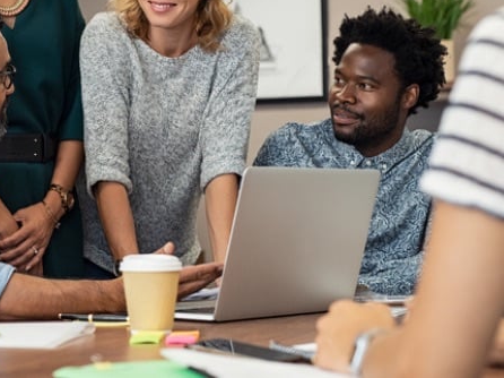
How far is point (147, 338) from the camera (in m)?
2.016
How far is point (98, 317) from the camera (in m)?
2.214
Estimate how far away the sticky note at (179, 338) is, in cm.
200.7
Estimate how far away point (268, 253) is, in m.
2.306
